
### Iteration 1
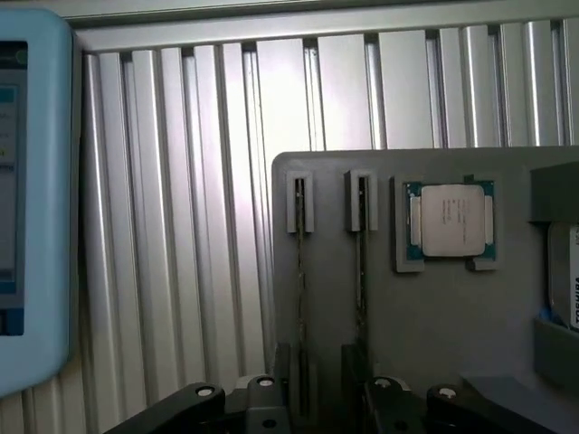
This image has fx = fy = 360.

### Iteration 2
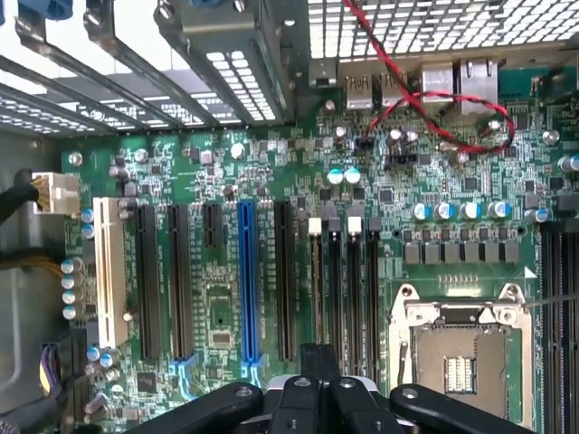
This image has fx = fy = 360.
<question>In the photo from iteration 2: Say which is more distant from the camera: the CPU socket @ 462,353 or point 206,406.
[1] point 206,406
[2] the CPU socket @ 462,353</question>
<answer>[2]</answer>
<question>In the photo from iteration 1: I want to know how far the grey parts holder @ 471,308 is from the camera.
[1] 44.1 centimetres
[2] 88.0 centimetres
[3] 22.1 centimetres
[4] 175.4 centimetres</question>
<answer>[3]</answer>
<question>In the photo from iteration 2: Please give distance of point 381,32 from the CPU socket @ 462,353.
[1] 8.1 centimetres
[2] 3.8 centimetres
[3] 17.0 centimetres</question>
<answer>[3]</answer>
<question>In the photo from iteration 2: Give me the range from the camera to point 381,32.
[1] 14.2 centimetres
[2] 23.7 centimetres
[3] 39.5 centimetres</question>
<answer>[1]</answer>
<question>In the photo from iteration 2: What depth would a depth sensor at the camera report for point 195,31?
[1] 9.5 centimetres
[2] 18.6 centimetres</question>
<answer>[1]</answer>
